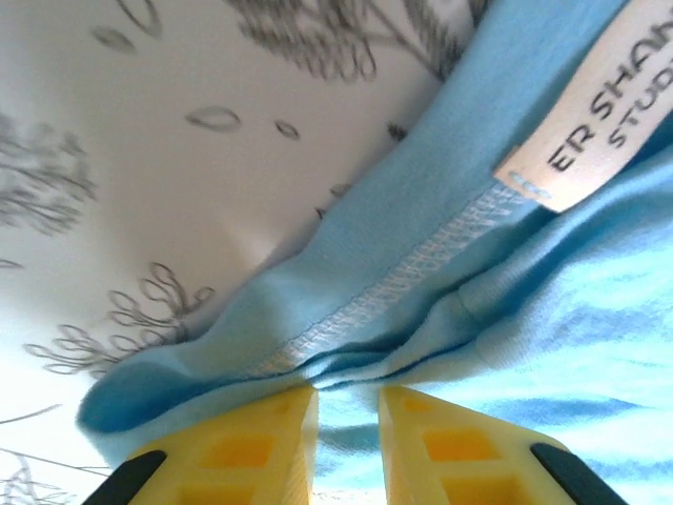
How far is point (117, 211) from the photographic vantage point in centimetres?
5.6

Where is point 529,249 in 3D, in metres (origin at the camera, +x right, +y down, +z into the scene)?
(0.032, -0.001, 0.069)

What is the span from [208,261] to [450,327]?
1.79 inches

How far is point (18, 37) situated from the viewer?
41 mm

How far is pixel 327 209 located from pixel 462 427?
1.73 inches

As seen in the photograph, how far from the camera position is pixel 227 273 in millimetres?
67

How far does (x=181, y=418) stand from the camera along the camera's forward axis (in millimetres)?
80

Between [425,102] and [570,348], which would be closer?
[425,102]

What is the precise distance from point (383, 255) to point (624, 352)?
6.4 cm

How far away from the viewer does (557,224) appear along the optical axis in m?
0.066

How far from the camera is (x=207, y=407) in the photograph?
79 millimetres

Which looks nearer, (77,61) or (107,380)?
(77,61)

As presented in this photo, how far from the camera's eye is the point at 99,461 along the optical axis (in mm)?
98

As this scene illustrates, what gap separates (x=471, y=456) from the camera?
68 millimetres

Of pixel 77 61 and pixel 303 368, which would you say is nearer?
pixel 77 61

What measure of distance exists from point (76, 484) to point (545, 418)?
0.122 meters

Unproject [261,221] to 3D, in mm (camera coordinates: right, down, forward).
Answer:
(-12, -5, 61)

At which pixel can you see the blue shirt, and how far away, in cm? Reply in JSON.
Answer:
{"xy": [568, 305], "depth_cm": 7.5}

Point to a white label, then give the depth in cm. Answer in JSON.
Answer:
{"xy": [594, 105], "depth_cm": 5.6}
